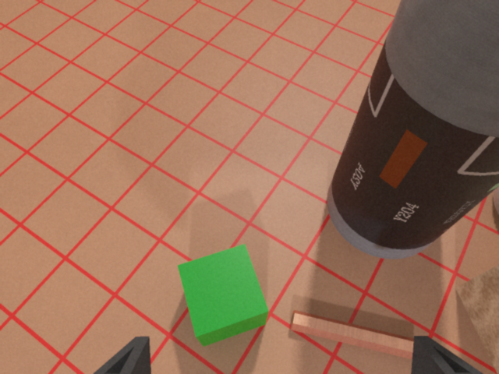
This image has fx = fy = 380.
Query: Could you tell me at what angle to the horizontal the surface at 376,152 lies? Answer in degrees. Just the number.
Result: 90
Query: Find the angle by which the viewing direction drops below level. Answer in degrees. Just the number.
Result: 61
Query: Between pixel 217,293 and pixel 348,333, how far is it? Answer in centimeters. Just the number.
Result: 7
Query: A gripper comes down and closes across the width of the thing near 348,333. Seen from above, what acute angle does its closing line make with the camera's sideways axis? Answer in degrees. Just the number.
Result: 77
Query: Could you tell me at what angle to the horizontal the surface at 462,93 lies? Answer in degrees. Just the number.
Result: 90
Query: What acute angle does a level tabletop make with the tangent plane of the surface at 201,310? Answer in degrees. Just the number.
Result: 0
